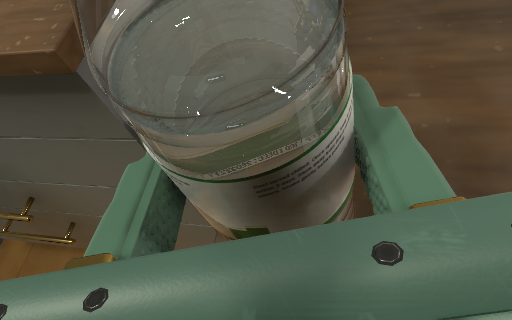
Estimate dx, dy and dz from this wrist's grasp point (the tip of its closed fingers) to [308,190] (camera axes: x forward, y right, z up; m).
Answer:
(-0.046, 0.012, -0.026)

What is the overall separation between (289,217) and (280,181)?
0.85 inches

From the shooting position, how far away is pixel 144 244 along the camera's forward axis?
0.327 feet

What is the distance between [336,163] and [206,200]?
3.9 cm

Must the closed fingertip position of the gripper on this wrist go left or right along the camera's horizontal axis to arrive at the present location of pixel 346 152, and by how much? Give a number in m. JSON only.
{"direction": "right", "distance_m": 0.025}

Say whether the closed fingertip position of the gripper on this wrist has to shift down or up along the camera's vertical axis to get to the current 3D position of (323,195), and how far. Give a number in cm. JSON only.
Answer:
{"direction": "down", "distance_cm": 2.8}

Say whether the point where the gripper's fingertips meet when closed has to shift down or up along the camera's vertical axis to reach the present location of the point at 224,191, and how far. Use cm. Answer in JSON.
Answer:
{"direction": "down", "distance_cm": 2.5}

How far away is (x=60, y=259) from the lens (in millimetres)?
1120

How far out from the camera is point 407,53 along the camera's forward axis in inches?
9.73

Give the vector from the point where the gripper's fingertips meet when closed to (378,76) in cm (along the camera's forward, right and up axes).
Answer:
(9.1, 7.8, 3.8)

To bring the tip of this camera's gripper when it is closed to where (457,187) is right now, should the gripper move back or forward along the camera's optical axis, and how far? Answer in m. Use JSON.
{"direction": "forward", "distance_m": 0.040}

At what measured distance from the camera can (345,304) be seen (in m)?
0.053

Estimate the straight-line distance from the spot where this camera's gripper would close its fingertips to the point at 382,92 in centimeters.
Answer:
11.7

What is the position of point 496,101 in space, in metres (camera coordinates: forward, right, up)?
(0.213, 0.138, 0.034)

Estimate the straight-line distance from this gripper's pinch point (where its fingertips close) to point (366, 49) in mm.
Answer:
142

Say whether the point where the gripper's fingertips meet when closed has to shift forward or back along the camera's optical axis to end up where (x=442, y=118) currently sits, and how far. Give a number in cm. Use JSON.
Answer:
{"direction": "forward", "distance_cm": 6.3}

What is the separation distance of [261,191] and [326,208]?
3.3 centimetres

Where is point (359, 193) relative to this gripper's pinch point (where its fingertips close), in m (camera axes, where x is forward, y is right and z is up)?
(0.051, 0.054, -0.035)

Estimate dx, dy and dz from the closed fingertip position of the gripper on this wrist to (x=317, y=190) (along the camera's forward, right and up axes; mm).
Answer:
(-43, 16, -26)

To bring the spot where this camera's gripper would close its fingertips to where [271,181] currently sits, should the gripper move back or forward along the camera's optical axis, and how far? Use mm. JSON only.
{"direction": "back", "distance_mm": 57}
